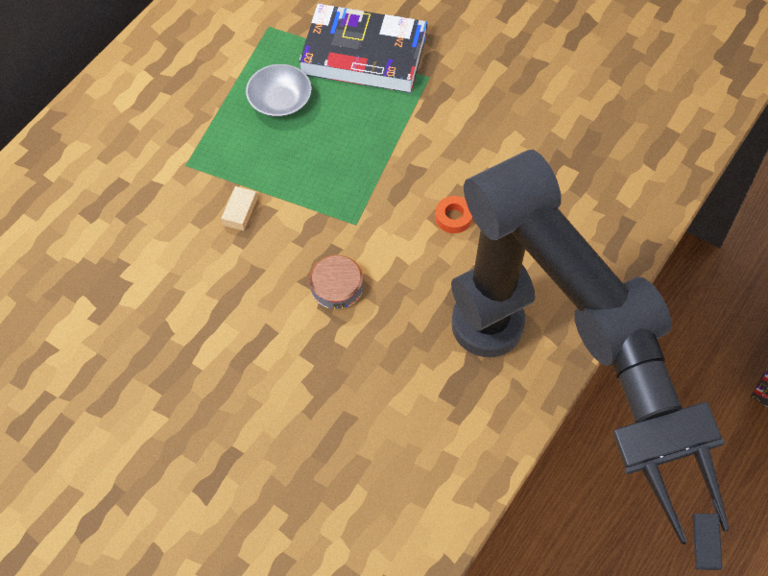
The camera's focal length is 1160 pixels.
the spot at (687, 552) distance from viewpoint (m): 2.58
range to the block at (707, 541) (m): 1.42
the can at (336, 281) depth estimate (m): 1.84
